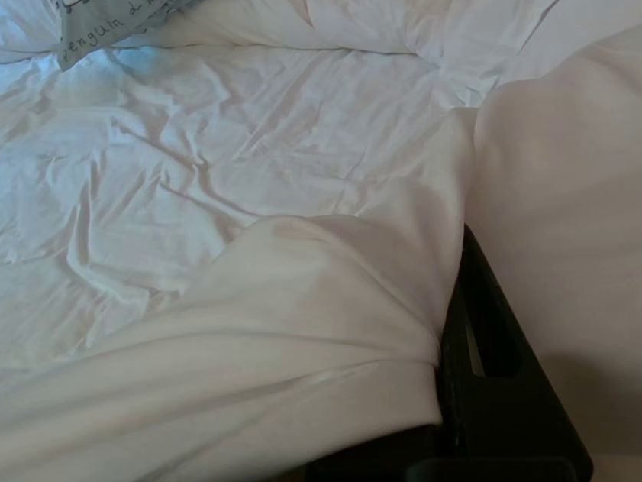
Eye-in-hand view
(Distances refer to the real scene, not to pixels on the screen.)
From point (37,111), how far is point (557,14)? Best guess: 106.5 centimetres.
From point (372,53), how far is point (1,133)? Best guess: 79.8 centimetres.
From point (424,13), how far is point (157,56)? Best guess: 66.1 centimetres.
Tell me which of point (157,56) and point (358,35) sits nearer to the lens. Point (358,35) is closer.
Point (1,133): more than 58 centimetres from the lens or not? yes
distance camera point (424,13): Roughly 84.1 centimetres from the viewpoint.
